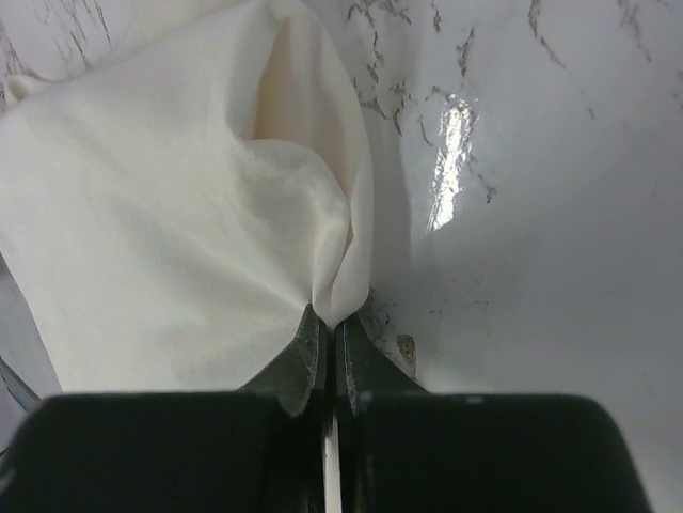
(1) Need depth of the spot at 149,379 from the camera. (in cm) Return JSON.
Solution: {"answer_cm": 22.0}
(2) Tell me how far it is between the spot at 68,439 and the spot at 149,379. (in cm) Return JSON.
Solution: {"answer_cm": 21.1}
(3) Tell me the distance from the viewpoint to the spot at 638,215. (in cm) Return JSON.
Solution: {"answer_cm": 8.9}
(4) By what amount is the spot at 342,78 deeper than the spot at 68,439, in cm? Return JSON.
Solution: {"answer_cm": 8.3}
